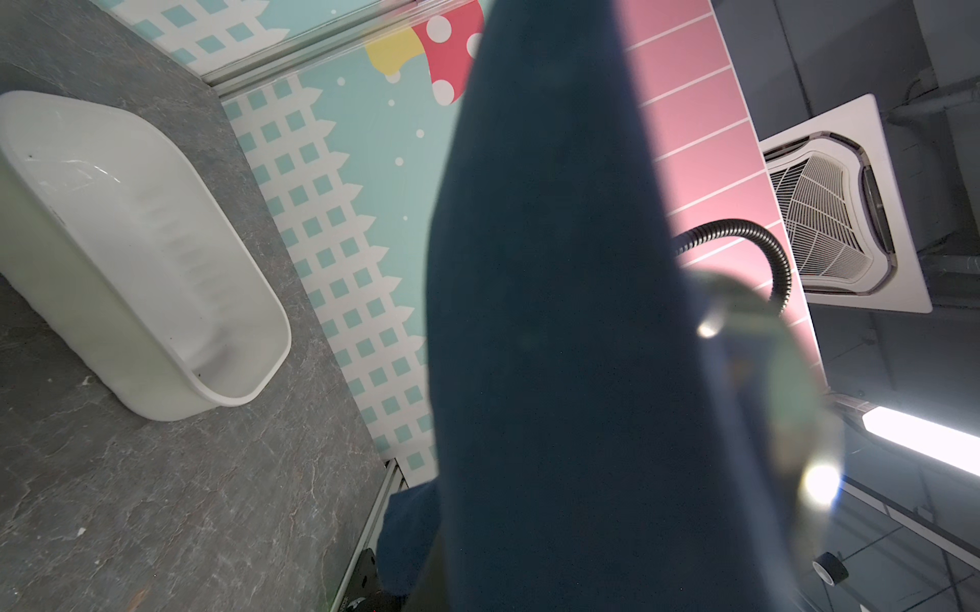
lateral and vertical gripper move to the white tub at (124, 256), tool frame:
left by 13.1 inches; down by 0.8 inches
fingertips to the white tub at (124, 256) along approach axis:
9.2 inches
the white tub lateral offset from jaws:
left by 13.1 inches
